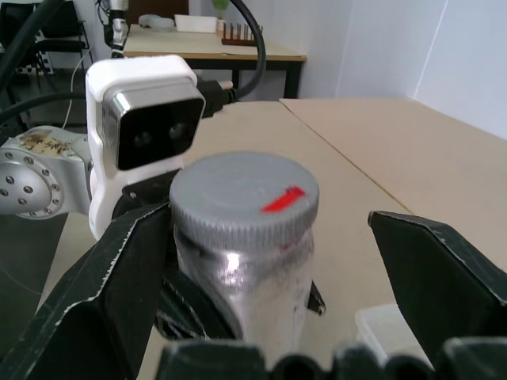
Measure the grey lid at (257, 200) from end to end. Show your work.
Actual size ≈ 4.3 cm
Edges: (170, 200), (318, 200)
Apparent size = 318 − 170 = 148 px
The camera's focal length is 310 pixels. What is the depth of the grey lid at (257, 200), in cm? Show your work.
Depth = focal length × actual size ÷ apparent size = 310 × 4.3 ÷ 148 = 9.0 cm
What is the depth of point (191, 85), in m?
0.139
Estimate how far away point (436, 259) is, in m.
0.071
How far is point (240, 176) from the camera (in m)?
0.095
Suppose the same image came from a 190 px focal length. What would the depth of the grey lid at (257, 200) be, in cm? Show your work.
Depth = focal length × actual size ÷ apparent size = 190 × 4.3 ÷ 148 = 5.5 cm
